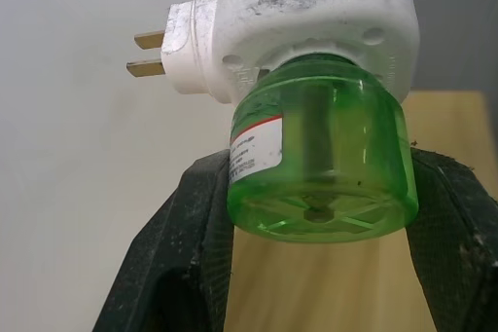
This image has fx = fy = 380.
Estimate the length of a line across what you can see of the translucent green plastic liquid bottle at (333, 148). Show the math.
True size ≈ 3.6 cm
Edge pixels: (231, 148), (409, 148)
Apparent size = 409 - 231 = 178 px
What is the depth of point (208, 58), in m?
0.098
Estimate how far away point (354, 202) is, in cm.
7.3
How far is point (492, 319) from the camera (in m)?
0.062
